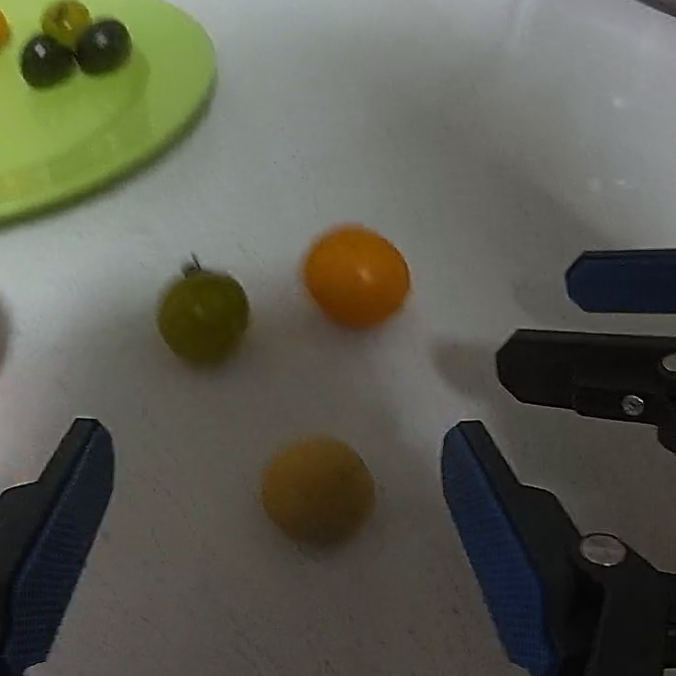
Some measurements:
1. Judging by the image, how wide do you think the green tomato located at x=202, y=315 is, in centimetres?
about 2.7 cm
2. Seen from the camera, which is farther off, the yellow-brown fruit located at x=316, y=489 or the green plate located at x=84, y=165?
the green plate
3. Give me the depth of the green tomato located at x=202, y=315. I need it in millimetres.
about 174 mm
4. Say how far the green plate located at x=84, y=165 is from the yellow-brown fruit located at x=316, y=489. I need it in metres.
about 0.154 m
